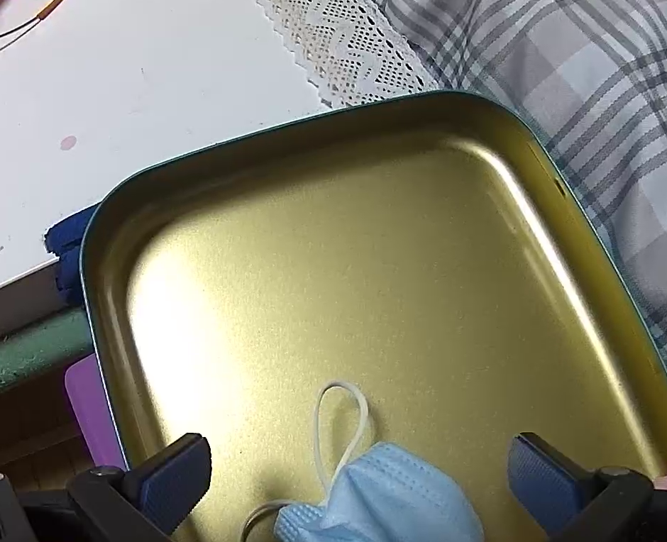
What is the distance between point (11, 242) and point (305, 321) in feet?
0.547

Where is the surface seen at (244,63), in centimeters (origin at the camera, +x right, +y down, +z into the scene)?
(-5.3, -12.3, 29.5)

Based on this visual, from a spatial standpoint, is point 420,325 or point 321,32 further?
point 321,32

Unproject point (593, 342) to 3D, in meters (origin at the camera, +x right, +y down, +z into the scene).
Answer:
(0.112, 0.029, 0.210)

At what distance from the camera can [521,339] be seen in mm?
211

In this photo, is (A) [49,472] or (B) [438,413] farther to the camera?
(A) [49,472]

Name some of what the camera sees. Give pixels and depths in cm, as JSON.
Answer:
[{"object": "gold tin tray", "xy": [359, 253], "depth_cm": 22.5}, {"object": "blue face mask", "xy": [387, 530], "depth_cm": 13.9}, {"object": "white table", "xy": [4, 125], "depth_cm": 27.7}]

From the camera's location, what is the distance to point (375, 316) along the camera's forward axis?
8.42 inches

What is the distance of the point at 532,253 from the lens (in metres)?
0.227

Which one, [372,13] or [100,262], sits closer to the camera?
[100,262]

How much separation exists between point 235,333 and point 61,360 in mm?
138

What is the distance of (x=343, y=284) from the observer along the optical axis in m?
0.219

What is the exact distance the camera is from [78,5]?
32.5 cm

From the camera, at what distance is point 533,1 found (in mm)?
225

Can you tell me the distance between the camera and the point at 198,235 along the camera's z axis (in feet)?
0.738

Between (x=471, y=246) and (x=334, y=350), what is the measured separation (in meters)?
0.076

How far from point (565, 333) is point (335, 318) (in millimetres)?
99

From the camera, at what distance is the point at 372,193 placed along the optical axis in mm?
237
